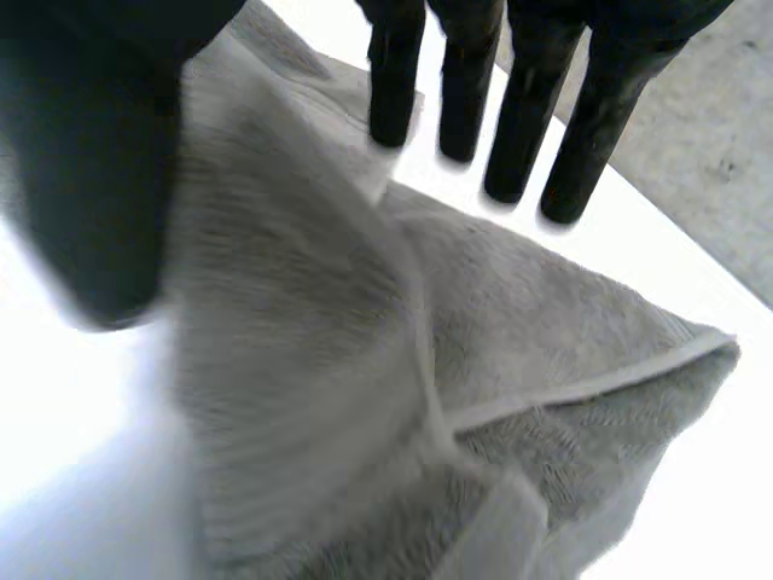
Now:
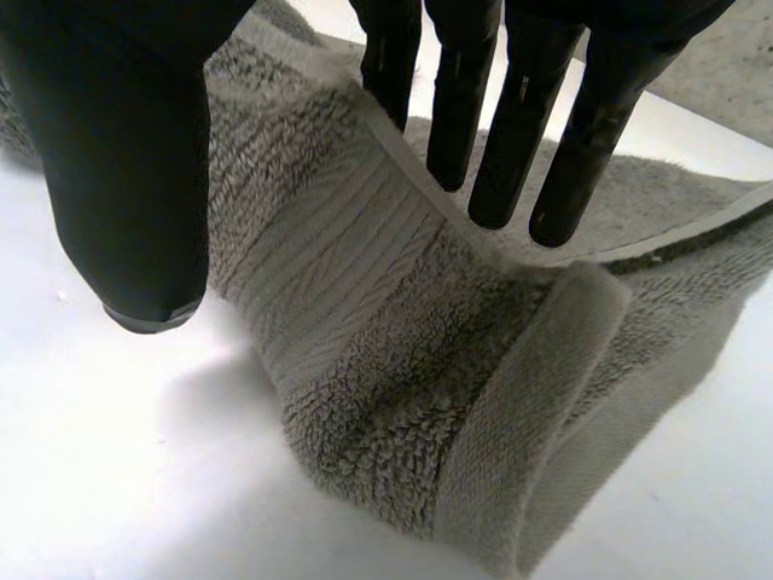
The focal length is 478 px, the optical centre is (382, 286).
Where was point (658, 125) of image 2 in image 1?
[622, 214]
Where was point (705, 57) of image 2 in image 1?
[675, 156]
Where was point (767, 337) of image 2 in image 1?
[681, 482]
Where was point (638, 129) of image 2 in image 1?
[604, 218]
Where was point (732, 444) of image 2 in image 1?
out of view
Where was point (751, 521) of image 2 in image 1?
out of view
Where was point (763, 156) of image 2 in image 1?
[703, 264]
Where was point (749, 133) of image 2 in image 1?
[695, 237]
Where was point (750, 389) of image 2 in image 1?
[659, 543]
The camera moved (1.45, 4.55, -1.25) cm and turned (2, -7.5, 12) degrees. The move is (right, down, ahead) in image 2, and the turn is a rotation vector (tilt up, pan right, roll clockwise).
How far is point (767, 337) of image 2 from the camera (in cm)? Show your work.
In image 1: (681, 482)
Lens distortion: small
With the camera's turn undone = (681, 482) rotated by (-2, 7.5, -12) degrees = (823, 442)
Disparity in y = 442 - 337 = 105 px
Pixels from centre = 442 - 286 = 156 px
Depth = (focal length × move down - pixels from centre × move ahead) / disparity = (478 × 4.55 - 156 × (-1.25)) / 105 = (2174.9 - (-195)) / 105 = 2369.9 / 105 = 22.6 cm
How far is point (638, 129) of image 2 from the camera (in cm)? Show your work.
In image 1: (604, 218)
Lens distortion: small
With the camera's turn undone = (604, 218) rotated by (-2, 7.5, -12) degrees = (664, 176)
Disparity in y = 176 - 129 = 47 px
Pixels from centre = 176 - 286 = -110 px
Depth = (focal length × move down - pixels from centre × move ahead) / disparity = (478 × 4.55 - (-110) × (-1.25)) / 47 = (2174.9 - 137.5) / 47 = 2037.4 / 47 = 43.3 cm
